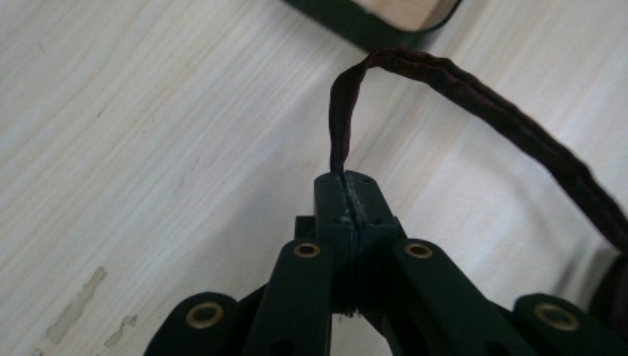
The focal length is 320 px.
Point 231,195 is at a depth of 16 cm.
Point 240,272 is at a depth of 15 cm.
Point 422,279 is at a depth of 6 cm.
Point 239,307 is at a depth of 6 cm.
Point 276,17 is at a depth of 17 cm.
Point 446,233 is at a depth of 15 cm.
